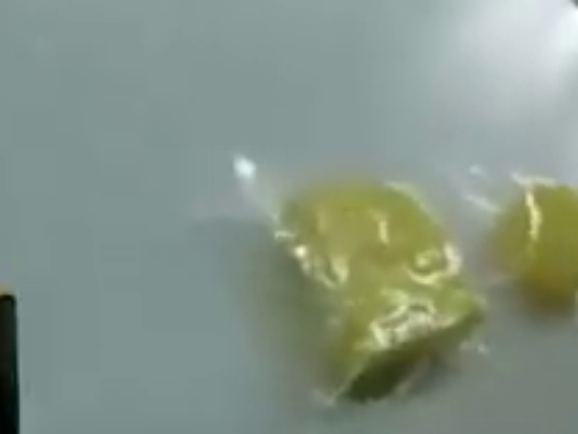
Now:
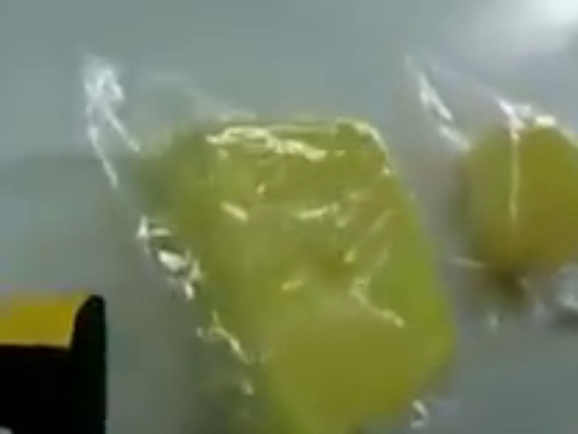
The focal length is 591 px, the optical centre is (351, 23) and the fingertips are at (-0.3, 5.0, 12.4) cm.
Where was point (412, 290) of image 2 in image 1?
[449, 298]
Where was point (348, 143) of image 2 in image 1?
[389, 193]
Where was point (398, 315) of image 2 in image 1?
[438, 314]
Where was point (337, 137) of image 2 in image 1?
[381, 190]
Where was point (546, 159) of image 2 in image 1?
[557, 209]
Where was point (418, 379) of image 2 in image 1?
[458, 358]
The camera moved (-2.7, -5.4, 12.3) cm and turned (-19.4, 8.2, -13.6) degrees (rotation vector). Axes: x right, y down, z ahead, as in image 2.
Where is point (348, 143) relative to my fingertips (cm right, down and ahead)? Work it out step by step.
In image 1: (389, 193)
Lens distortion: small
Without the rotation = (389, 193) rotated by (19.4, -8.2, 13.6) degrees = (288, -16)
Disparity in y = -16 - 143 = -159 px
Pixels from centre = -16 - 23 = -39 px
Depth = (focal length * move down - pixels from centre * move ahead) / disparity = (591 * (-5.4) - (-39) * 12.3) / (-159) = (-3191.4 - (-479.7)) / (-159) = -2711.7 / (-159) = 17.1 cm
Right of the camera = (x - centre x) * depth / focal length = (348 - 351) * 17.1 / 591 = -0.1 cm
Down from the camera = (y - centre y) * depth / focal length = (143 - 23) * 17.1 / 591 = 3.5 cm
Offset = (right, down, depth) - fingertips = (-0.1, 3.5, 17.1) - (-0.3, 5.0, 12.4) = (0.2, -1.5, 4.7) cm
If I closed now, would that point be between the fingertips? no
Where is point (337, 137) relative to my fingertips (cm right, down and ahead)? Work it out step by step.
In image 1: (381, 190)
Lens distortion: small
Without the rotation = (381, 190) rotated by (19.4, -8.2, 13.6) degrees = (281, -20)
Disparity in y = -20 - 137 = -157 px
Pixels from centre = -20 - 23 = -43 px
Depth = (focal length * move down - pixels from centre * move ahead) / disparity = (591 * (-5.4) - (-43) * 12.3) / (-157) = (-3191.4 - (-528.9)) / (-157) = -2662.5 / (-157) = 17.0 cm
Right of the camera = (x - centre x) * depth / focal length = (337 - 351) * 17.0 / 591 = -0.4 cm
Down from the camera = (y - centre y) * depth / focal length = (137 - 23) * 17.0 / 591 = 3.3 cm
Offset = (right, down, depth) - fingertips = (-0.4, 3.3, 17.0) - (-0.3, 5.0, 12.4) = (-0.1, -1.7, 4.6) cm
If I closed now, would that point be between the fingertips? no
